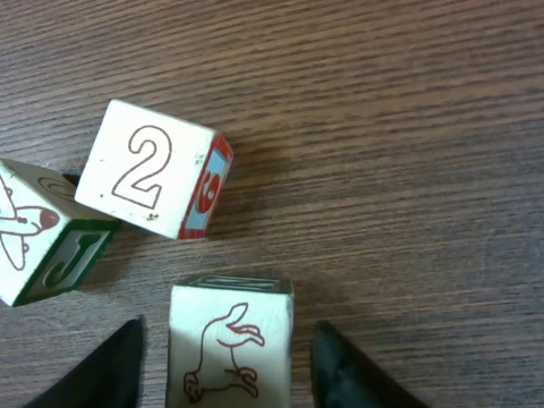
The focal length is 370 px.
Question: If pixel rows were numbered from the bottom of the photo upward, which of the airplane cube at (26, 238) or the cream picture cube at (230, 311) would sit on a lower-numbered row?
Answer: The cream picture cube.

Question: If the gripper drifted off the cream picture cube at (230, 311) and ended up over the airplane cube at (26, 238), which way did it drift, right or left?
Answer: Left.

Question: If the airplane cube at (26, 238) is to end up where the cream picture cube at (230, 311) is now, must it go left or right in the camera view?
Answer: Right.

